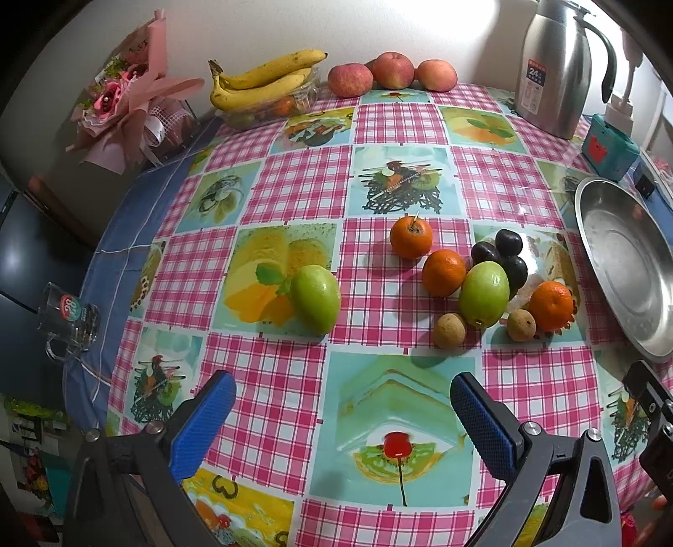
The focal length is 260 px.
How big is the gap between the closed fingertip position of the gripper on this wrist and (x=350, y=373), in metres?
0.06

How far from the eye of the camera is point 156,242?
299mm

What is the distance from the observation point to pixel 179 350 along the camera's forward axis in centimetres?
22.3

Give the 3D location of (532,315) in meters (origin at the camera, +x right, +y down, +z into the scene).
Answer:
(0.148, 0.014, 0.159)

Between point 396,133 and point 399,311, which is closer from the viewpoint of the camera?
point 399,311

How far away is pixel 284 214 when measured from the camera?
0.26 meters

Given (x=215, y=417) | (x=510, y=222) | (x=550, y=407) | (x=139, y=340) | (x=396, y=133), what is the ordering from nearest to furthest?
(x=215, y=417), (x=550, y=407), (x=510, y=222), (x=139, y=340), (x=396, y=133)

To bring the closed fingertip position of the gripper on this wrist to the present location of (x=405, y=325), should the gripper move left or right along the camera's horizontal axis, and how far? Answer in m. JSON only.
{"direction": "right", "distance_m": 0.049}

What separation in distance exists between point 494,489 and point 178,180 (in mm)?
573

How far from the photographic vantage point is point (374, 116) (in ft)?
0.99

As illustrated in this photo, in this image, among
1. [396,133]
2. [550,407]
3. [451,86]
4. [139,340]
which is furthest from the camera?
[451,86]

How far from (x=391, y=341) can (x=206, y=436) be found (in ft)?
0.48

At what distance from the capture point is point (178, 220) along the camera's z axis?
305mm

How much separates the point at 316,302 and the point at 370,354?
0.182 ft

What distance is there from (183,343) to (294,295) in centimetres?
14.1

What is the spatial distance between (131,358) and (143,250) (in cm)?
16.5

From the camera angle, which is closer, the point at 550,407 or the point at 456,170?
the point at 550,407

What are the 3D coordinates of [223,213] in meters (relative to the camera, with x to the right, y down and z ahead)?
(-0.146, -0.103, 0.285)

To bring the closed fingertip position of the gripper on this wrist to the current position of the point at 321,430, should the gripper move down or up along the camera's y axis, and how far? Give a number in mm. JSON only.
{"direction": "down", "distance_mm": 62}

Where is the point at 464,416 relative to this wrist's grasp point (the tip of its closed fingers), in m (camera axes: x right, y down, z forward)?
(0.051, 0.015, -0.040)

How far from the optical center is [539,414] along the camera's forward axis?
13.7 cm

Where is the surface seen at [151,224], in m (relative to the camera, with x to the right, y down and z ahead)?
(-0.306, -0.117, 0.324)

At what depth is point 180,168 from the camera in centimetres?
37.5

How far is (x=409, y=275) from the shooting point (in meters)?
0.21

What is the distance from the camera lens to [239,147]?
1.100 feet

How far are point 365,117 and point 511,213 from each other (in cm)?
24.0

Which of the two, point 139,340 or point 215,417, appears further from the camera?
point 139,340
